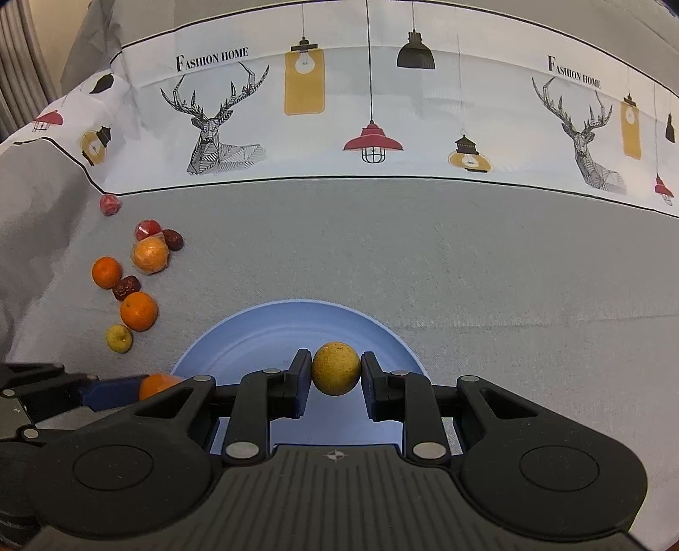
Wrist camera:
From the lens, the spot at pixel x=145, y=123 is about 17 inches away.
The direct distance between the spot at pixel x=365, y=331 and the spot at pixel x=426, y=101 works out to 14 inches.
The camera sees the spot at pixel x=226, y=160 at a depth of 17 inches.
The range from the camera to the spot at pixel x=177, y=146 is 17 inches.
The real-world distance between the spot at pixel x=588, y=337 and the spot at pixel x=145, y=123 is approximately 28 inches.
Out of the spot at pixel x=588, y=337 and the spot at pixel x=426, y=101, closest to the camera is the spot at pixel x=588, y=337.
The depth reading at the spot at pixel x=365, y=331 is 9 inches.
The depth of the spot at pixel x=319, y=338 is 10 inches.
